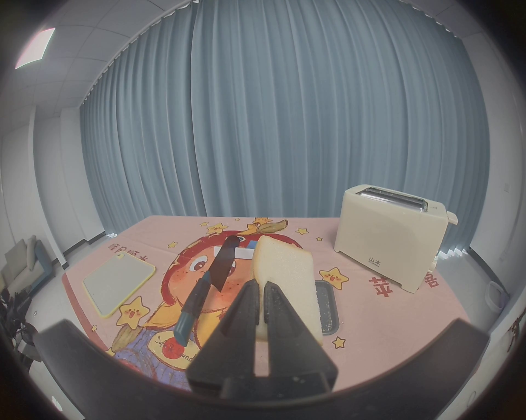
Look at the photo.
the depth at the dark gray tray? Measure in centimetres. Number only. 17.9
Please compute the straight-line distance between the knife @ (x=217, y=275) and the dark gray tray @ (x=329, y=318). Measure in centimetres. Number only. 21.3
